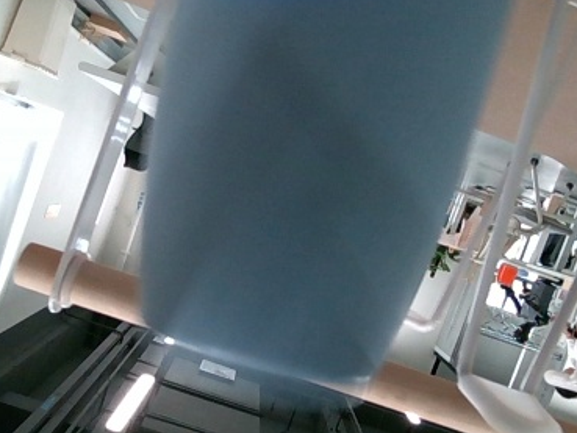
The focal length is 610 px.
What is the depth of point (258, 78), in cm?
12.8
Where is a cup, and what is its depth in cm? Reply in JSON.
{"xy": [322, 125], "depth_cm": 13.0}
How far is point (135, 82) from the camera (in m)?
0.213
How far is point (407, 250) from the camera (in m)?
0.140
